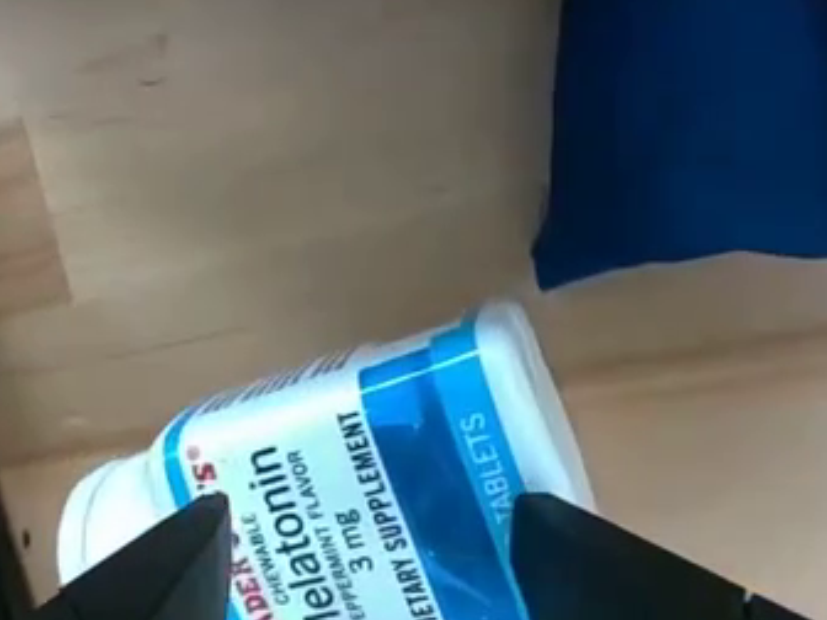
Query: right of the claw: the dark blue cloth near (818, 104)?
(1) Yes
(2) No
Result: 1
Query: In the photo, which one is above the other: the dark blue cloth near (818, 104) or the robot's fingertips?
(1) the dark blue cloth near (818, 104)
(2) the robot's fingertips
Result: 1
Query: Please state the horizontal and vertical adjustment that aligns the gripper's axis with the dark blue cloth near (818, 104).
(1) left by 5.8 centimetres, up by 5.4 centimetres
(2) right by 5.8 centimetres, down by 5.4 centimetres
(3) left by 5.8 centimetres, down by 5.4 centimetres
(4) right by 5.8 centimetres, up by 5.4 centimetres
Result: 4
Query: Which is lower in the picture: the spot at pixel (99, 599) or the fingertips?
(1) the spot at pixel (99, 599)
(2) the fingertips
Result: 1
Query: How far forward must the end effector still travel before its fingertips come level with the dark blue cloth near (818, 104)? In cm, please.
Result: 1.7 centimetres
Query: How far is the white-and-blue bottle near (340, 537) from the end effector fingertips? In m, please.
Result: 0.008 metres
